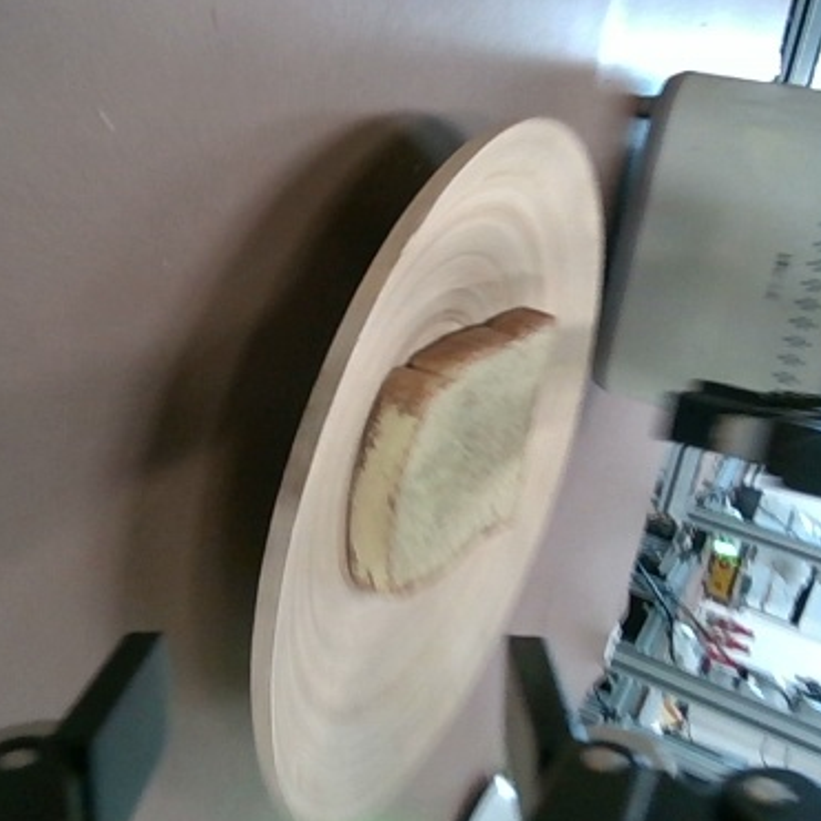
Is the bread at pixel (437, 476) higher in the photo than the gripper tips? Yes.
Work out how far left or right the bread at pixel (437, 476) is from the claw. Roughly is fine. 3 cm to the right, more or less.
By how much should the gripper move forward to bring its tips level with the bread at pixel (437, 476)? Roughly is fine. 14 cm from the fingertips.
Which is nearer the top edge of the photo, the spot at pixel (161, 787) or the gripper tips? The gripper tips are nearer the top of the photo than the spot at pixel (161, 787).
